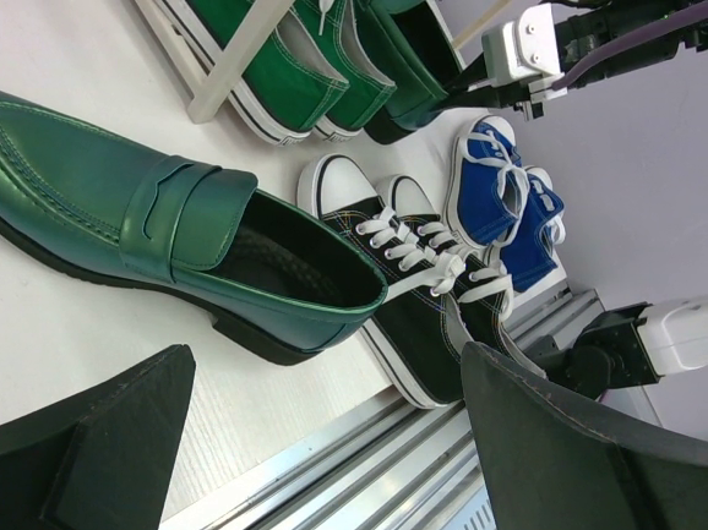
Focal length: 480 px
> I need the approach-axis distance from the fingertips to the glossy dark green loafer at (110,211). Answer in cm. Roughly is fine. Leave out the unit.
12
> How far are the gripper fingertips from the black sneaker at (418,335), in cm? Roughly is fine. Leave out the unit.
27
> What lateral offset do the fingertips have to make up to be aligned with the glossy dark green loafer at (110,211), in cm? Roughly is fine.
12 to the left
